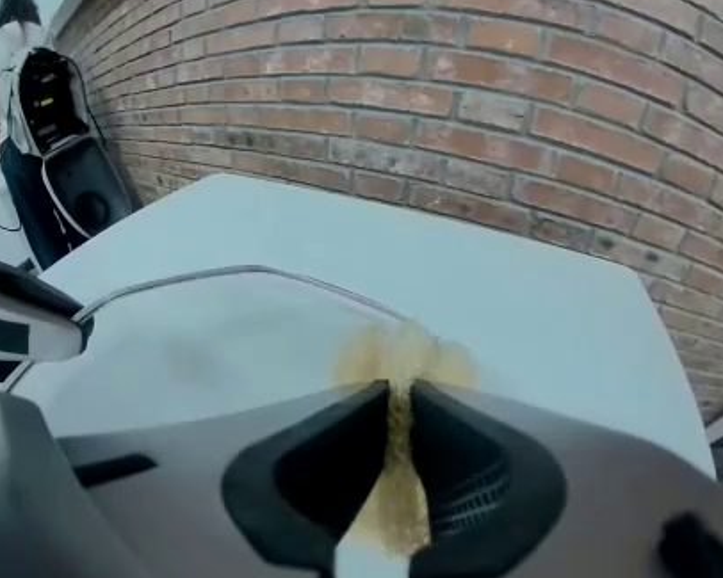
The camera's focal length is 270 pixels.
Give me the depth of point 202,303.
27.0 cm

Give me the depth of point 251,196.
44.7 cm

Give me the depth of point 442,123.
39.0 cm

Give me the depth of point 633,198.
31.0 cm

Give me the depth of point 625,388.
17.9 cm

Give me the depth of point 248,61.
46.2 cm

